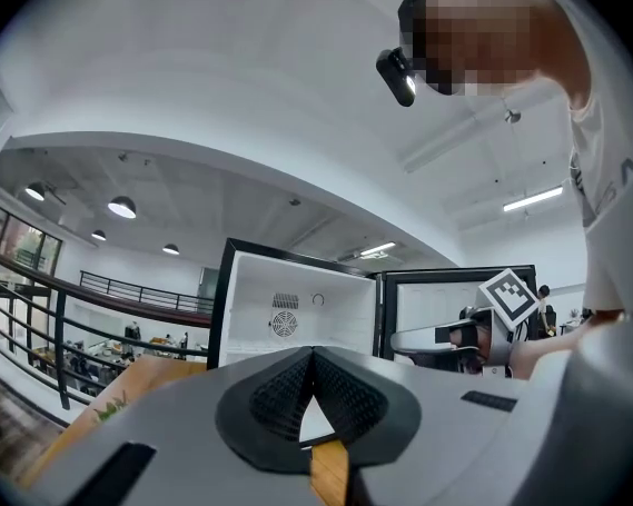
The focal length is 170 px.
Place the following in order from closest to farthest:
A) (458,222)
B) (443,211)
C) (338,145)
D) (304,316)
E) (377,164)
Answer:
(304,316)
(338,145)
(377,164)
(443,211)
(458,222)

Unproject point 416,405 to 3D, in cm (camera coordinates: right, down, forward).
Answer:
(3.5, 5.2, 4.0)

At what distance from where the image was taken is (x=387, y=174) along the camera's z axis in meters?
2.323

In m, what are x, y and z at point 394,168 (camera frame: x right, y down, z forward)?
(1.269, -1.397, 2.492)

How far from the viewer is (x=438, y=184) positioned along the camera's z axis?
280.2cm

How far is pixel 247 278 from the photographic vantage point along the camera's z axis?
473mm

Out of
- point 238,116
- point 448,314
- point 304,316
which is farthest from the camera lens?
point 238,116

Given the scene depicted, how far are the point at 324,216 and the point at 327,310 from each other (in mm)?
3055

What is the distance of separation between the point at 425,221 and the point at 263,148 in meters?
2.745

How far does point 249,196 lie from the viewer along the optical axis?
2.949m

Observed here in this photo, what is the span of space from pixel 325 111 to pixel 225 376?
9.191 ft

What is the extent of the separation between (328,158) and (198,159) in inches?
50.42

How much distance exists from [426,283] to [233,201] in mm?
3502

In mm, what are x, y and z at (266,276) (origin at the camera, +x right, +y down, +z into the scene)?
(-139, 64, 453)

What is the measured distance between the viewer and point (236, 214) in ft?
11.362

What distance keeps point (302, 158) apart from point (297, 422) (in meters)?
1.783

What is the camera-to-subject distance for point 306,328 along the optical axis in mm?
546

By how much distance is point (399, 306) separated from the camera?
0.387 m

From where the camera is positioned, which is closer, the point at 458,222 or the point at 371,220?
the point at 371,220

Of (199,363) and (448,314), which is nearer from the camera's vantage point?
(448,314)

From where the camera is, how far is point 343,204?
1728 mm

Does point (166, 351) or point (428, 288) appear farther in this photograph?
point (166, 351)

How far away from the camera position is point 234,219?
3641 millimetres
